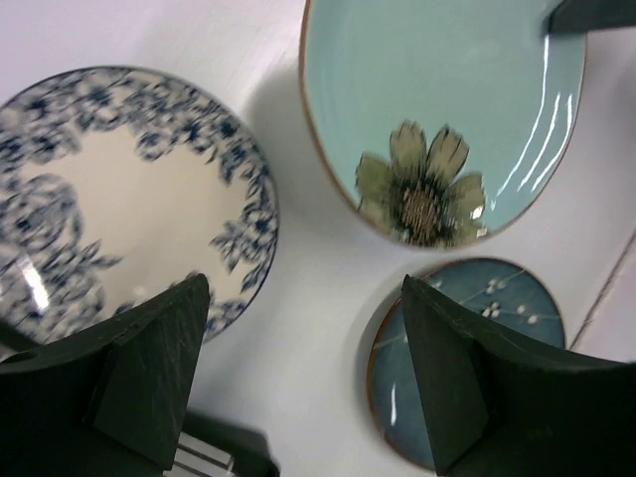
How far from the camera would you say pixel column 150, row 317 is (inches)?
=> 4.0 inches
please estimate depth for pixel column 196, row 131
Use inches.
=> 11.8 inches
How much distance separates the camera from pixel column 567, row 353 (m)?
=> 0.077 meters
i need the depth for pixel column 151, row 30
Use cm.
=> 29.5 centimeters
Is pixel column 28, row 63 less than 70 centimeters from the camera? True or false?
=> True
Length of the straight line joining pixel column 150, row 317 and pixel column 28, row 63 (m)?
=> 0.285 meters
